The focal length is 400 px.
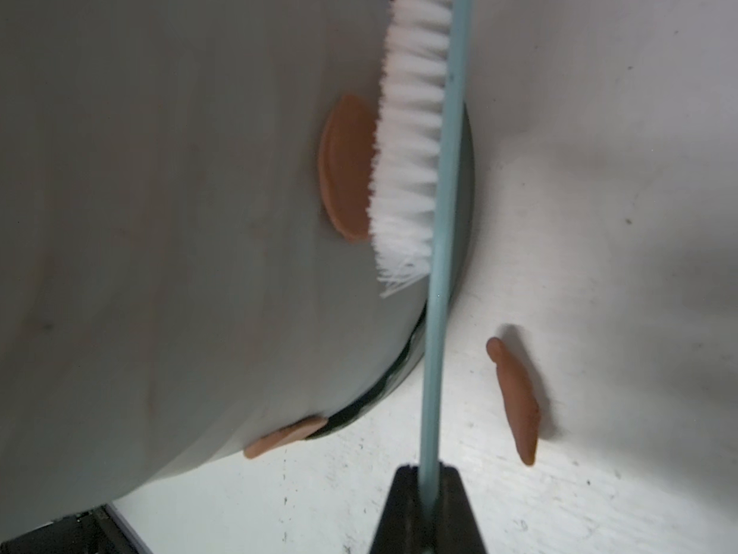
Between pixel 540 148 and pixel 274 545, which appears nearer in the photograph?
pixel 540 148

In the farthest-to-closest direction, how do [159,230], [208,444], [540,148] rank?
[540,148] > [208,444] > [159,230]

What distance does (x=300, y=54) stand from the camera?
93 millimetres

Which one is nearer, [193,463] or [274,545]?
[193,463]

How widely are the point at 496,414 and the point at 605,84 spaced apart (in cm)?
12.0

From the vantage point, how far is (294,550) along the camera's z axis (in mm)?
232

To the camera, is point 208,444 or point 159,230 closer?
point 159,230

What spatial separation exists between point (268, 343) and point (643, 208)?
0.120 metres

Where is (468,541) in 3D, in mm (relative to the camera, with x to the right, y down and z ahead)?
(18, 44, 72)

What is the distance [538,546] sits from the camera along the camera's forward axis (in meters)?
0.141

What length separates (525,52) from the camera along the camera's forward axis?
0.491 ft

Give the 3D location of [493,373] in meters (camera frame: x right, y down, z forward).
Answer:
(0.050, 0.035, 0.154)

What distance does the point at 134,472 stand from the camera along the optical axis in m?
0.094

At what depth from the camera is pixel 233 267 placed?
0.289 ft

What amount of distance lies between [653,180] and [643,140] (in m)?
0.013

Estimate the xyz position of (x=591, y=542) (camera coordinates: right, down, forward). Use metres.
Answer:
(0.075, 0.083, 0.130)

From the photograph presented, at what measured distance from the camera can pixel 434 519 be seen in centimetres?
8.0

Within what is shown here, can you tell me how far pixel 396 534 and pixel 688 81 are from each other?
5.67 inches

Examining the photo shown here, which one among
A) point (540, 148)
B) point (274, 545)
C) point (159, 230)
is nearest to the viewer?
point (159, 230)

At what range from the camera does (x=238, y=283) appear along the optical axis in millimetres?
90

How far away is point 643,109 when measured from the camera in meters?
0.121

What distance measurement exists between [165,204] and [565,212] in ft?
0.406
